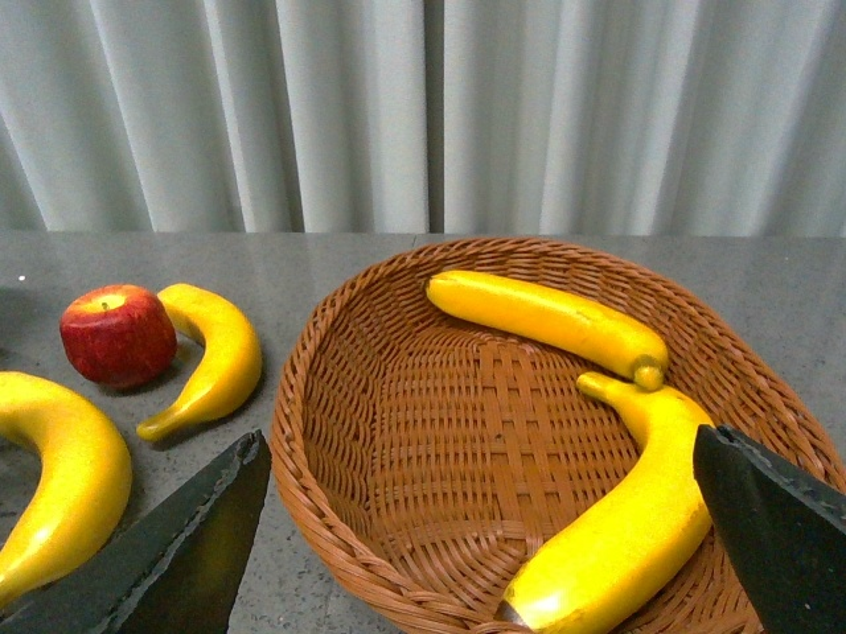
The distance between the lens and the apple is 345 mm.
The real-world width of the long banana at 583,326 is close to 38 mm.
